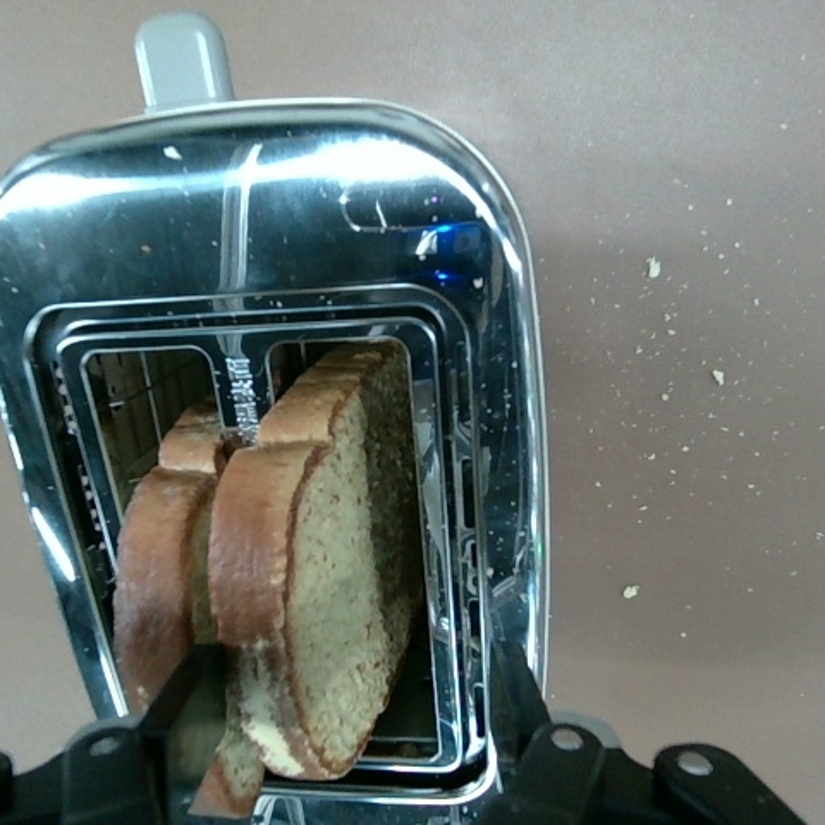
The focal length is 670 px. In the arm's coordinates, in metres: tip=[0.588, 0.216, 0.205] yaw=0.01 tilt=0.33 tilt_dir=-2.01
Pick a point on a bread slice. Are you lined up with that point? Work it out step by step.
Bread slice: pixel (315, 537)
Where the gripper would land: (370, 626)
Error right in the picture ≈ -0.009 m
Error up in the picture ≈ 0.038 m
Picture right, in the arm's axes = (cos(yaw), sin(yaw)) = (cos(0.01), sin(0.01)) = (1.000, 0.010)
Picture up, in the arm's axes = (-sin(yaw), cos(yaw)) = (-0.010, 1.000)
Move = error right × picture right + error up × picture up = -0.009 × (1.000, 0.010) + 0.038 × (-0.010, 1.000) = (-0.009, 0.038) m
New position = tip + move = (0.588, 0.216) + (-0.009, 0.038) = (0.579, 0.254) m
Distance to move = √((-0.009)² + 0.038²) = 0.039 m
Lined up (within 0.02 m)? 0.039 ≥ 0.02, so no
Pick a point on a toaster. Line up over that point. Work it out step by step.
Toaster: pixel (174, 256)
Where the gripper would land: (370, 626)
Error right in the picture ≈ -0.047 m
Error up in the picture ≈ 0.096 m
Picture right, in the arm's axes = (cos(yaw), sin(yaw)) = (cos(0.01), sin(0.01)) = (1.000, 0.010)
Picture up, in the arm's axes = (-sin(yaw), cos(yaw)) = (-0.010, 1.000)
Move = error right × picture right + error up × picture up = -0.047 × (1.000, 0.010) + 0.096 × (-0.010, 1.000) = (-0.048, 0.096) m
New position = tip + move = (0.588, 0.216) + (-0.048, 0.096) = (0.540, 0.312) m
Distance to move = √((-0.048)² + 0.096²) = 0.107 m
Lined up before the move (within 0.02 m)? 0.107 ≥ 0.02, so no
